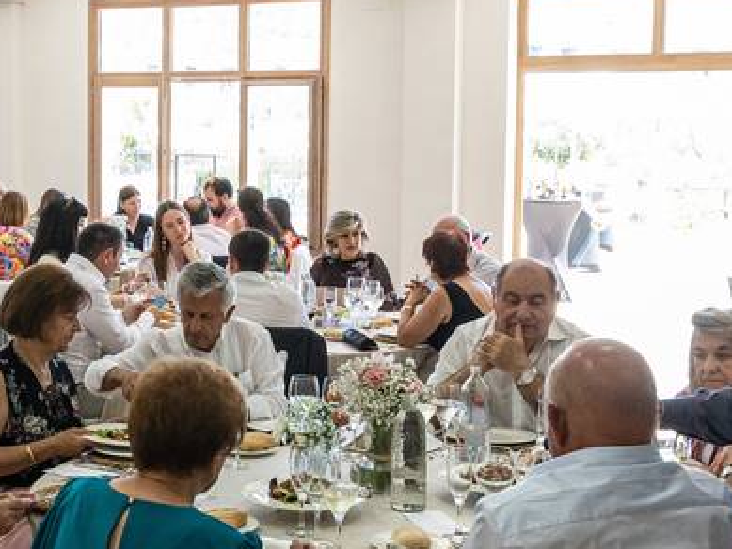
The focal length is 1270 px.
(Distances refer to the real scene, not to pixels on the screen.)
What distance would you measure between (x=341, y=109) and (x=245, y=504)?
7365mm

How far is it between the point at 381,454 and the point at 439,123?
6.72 metres

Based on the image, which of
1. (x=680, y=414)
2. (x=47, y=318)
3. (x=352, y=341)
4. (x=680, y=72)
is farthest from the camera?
(x=680, y=72)

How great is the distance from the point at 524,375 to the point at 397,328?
183 cm

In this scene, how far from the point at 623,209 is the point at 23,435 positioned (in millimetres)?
7107

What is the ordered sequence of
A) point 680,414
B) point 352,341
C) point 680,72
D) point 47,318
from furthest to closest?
1. point 680,72
2. point 352,341
3. point 47,318
4. point 680,414

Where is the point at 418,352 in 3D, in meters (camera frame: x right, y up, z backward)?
(0.21, -0.32, -5.33)

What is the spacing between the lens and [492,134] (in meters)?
9.58

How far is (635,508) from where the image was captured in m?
2.17

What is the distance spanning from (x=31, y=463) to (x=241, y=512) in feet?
2.36

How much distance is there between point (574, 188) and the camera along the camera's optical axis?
9.77m

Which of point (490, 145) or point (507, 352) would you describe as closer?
point (507, 352)

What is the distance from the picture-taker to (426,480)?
3.14m

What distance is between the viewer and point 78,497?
213 centimetres

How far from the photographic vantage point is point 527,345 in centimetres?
386

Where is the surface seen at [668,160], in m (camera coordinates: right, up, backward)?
(2.18, 0.83, -9.56)

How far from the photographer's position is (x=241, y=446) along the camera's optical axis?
11.1 ft

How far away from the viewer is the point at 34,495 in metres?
2.73

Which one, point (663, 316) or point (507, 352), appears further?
point (663, 316)

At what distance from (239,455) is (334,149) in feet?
22.7

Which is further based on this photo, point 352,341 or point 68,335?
point 352,341

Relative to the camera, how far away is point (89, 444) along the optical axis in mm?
3315

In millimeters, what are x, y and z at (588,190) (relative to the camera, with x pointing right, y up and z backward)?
(1641, 630, -9764)
